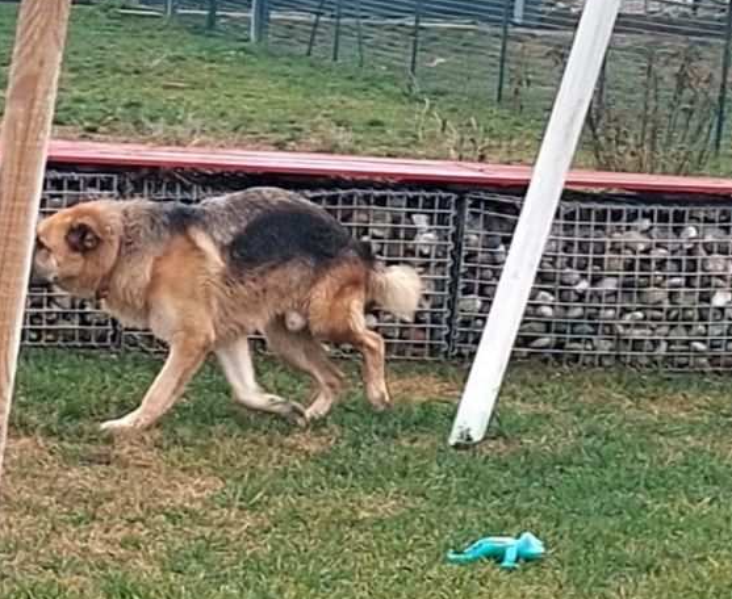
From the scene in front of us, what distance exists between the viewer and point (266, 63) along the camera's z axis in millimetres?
18973

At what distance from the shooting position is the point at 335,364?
770cm

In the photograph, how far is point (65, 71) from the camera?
55.1 ft

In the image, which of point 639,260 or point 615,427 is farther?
point 639,260

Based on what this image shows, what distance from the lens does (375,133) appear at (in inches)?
540

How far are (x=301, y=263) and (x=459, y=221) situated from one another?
1.38 meters

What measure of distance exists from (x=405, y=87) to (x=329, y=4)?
3.43m

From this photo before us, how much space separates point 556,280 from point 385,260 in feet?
2.57

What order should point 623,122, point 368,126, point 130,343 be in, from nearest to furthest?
point 130,343 → point 623,122 → point 368,126

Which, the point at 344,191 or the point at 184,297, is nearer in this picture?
the point at 184,297

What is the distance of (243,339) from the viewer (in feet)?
22.3

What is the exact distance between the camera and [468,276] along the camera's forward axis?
8070mm

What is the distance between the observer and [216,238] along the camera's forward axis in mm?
6716

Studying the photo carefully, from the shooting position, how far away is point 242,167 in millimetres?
7837

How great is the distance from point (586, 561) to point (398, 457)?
1.24m

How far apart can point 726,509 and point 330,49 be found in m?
14.6

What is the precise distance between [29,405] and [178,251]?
0.78m

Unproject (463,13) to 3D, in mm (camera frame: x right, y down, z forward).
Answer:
(1025, -3013, 19127)

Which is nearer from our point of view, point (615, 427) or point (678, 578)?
point (678, 578)

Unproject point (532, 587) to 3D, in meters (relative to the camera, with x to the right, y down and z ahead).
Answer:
(0.44, 0.76, 4.77)

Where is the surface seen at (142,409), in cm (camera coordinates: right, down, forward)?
(-79, 39, 640)

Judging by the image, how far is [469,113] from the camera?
15.6 m

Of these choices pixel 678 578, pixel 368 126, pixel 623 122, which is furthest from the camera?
pixel 368 126
